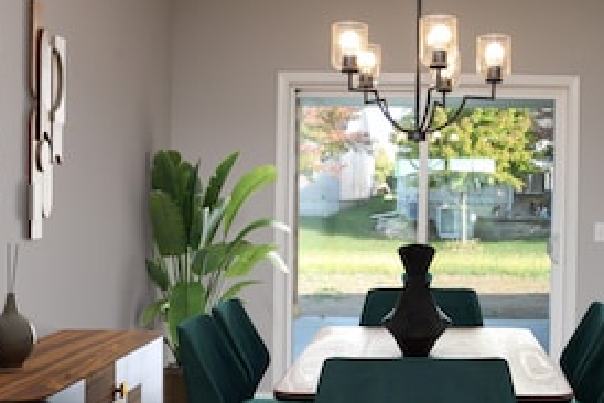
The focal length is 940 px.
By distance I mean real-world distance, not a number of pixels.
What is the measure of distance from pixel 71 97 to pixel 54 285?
2.65 ft

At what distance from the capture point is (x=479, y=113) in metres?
5.54

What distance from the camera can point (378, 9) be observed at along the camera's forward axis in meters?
5.44

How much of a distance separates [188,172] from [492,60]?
7.27 ft

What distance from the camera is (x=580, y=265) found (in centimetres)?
534

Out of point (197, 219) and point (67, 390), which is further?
point (197, 219)

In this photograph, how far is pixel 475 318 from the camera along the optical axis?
4170mm

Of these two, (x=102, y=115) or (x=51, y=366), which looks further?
(x=102, y=115)

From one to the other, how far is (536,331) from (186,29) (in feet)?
9.00

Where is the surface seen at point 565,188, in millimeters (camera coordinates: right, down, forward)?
(1549, -78, 5400)

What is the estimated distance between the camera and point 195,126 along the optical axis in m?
5.64

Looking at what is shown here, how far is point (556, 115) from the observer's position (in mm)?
5450

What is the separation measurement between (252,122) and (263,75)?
278 mm

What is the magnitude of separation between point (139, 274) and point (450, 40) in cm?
247

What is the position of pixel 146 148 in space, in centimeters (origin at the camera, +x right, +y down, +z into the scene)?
(-82, -29, 523)

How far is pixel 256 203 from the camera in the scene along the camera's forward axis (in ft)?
18.4

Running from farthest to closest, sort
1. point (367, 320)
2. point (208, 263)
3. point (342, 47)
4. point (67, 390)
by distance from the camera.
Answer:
point (208, 263)
point (367, 320)
point (342, 47)
point (67, 390)

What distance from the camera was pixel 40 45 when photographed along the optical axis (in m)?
3.75

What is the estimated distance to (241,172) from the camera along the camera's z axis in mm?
5619

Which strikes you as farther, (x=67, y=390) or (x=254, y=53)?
(x=254, y=53)

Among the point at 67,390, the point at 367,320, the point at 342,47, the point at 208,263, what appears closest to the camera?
the point at 67,390

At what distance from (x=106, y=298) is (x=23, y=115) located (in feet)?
4.04

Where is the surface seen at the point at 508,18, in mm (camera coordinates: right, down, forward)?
(1199, -1067, 5375)
